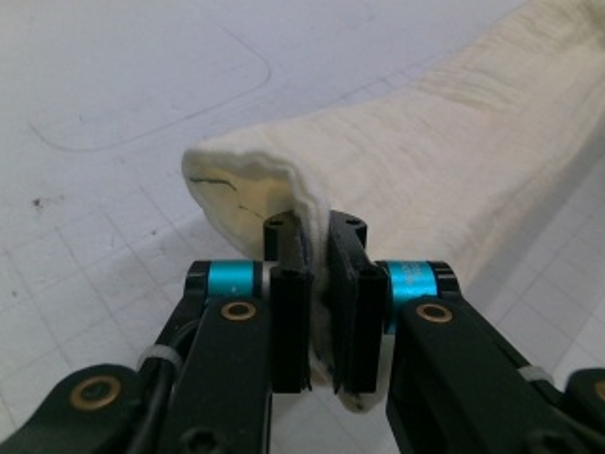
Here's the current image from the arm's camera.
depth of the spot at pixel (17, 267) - 15 centimetres
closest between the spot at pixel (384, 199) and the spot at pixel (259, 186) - The spot at pixel (259, 186)
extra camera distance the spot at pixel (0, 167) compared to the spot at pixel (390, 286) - 9 centimetres
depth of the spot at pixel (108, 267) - 16 centimetres
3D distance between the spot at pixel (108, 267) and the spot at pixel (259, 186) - 8 centimetres
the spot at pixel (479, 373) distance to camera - 6 centimetres
